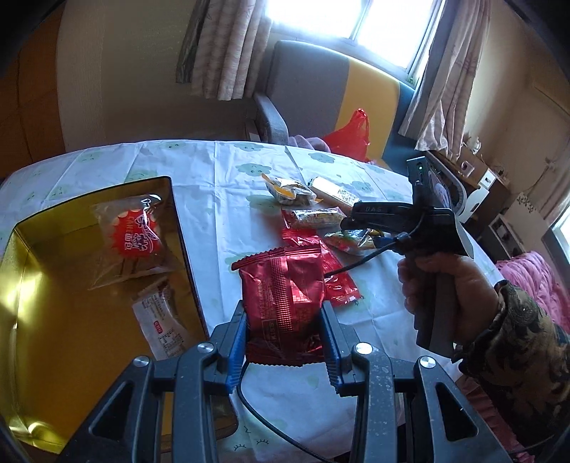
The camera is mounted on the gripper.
### Planning a pinch grasp on the red foil packet at 281,280: how wide is it (cm)?
Approximately 3.9 centimeters

### What distance separates the red foil packet at 281,280 from the camera (cm)?
Approximately 11.0 centimeters

